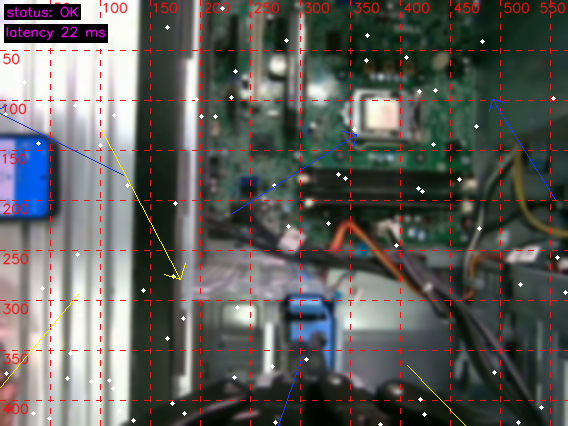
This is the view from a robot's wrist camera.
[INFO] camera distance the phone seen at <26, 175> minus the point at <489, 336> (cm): 7
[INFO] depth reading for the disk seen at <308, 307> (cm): 18
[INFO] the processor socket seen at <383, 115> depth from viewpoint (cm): 32
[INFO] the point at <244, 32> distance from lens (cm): 32
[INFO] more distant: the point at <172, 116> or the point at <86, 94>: point at <86, 94>
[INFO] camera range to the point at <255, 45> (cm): 31
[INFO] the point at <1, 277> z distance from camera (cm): 33
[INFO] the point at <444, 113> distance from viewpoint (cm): 33
